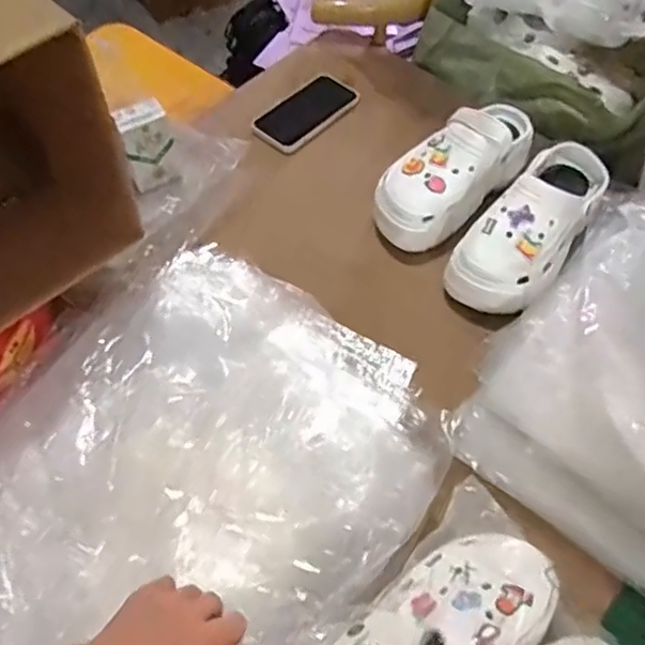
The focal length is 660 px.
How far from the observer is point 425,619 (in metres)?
0.53

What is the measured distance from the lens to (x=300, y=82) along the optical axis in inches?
39.47

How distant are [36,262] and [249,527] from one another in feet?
1.11

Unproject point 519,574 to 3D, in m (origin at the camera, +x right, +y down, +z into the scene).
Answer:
(0.161, 0.207, 0.536)

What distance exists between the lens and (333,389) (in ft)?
2.01

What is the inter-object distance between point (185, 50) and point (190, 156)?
162.4 cm

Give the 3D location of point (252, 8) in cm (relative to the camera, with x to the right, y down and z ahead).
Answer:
(-14.3, -64.5, 134.7)

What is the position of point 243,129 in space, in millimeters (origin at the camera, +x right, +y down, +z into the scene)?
(-117, -285, 972)

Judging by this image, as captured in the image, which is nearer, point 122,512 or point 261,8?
point 122,512

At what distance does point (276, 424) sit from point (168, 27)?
6.619ft

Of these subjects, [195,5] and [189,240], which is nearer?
[189,240]

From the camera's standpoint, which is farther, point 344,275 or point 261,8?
point 261,8

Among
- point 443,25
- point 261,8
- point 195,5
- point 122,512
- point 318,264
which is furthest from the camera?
point 195,5

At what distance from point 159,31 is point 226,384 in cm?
199.8

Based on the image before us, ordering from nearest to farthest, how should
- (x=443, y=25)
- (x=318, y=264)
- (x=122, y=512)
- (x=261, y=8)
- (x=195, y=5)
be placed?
(x=122, y=512) < (x=318, y=264) < (x=443, y=25) < (x=261, y=8) < (x=195, y=5)

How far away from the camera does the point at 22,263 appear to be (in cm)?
65.9

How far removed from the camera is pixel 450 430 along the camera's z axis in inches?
26.24

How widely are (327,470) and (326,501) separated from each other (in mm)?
27

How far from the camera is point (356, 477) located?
57.3 centimetres

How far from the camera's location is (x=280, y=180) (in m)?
0.87

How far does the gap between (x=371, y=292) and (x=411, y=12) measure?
50.8 cm

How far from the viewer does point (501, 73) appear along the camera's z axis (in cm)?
103.3

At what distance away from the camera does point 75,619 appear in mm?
520
